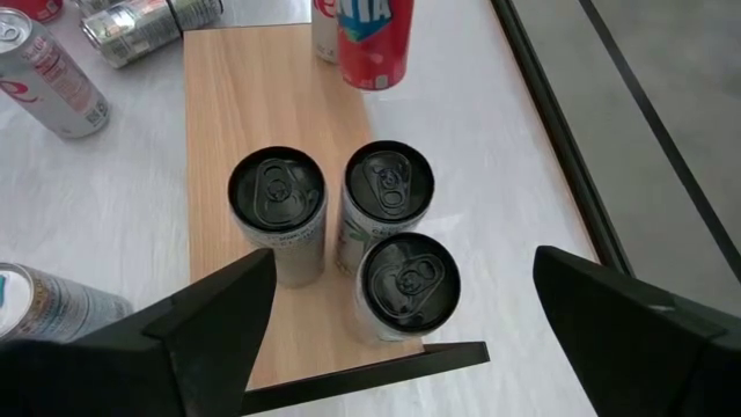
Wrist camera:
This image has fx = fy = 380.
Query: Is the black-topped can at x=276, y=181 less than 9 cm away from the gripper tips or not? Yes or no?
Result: no
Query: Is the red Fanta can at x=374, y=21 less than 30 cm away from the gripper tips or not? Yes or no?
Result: yes
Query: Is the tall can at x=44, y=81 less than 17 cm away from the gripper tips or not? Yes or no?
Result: no
